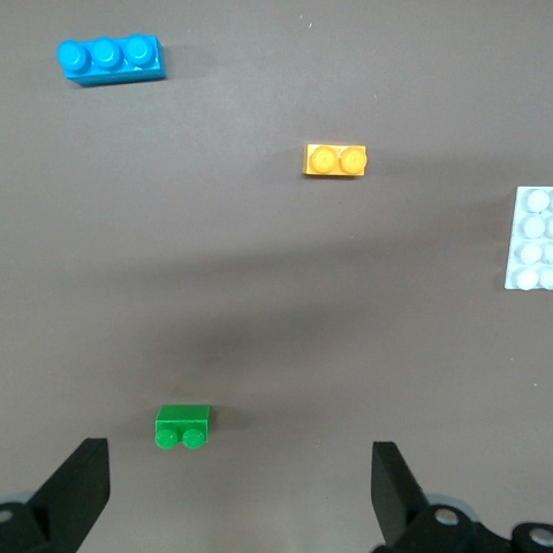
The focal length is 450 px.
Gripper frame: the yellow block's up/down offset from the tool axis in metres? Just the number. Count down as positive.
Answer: -0.160
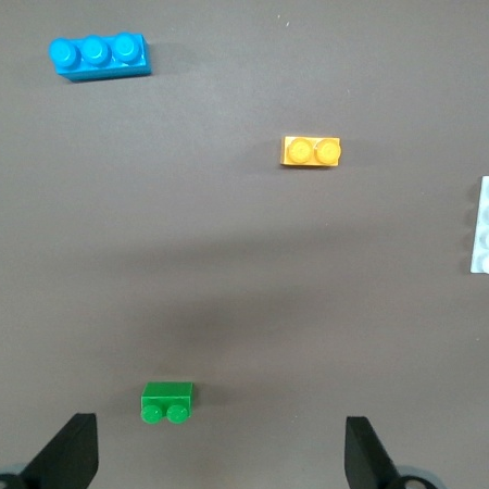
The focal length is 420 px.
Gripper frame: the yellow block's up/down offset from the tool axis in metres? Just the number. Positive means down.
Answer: -0.160
